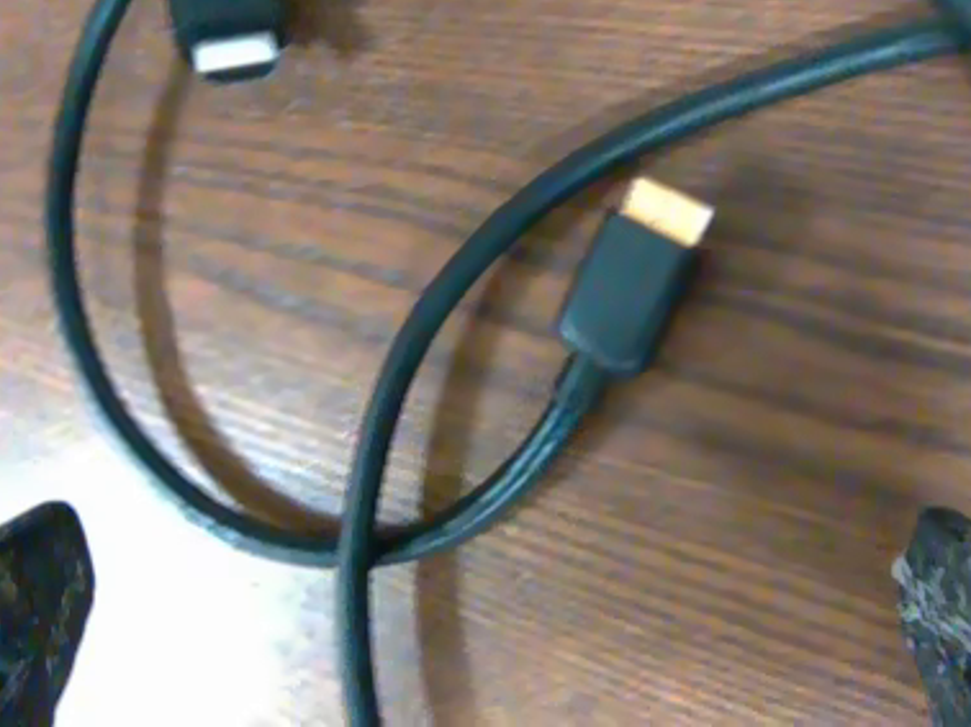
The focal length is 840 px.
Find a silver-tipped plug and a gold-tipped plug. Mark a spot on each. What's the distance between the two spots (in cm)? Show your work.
Silver-tipped plug: pixel (219, 14), depth ~ 15.5 cm
Gold-tipped plug: pixel (640, 265), depth ~ 12.2 cm
Difference across the image ~ 8.6 cm
Depth difference = 15.5 - 12.2 = 3.3 cm
Distance = sqrt(difference across the image**2 + depth difference**2) = sqrt(8.6**2 + 3.3**2) = 9.2 cm
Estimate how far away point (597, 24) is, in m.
0.144
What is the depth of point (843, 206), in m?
0.124
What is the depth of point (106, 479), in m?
0.169
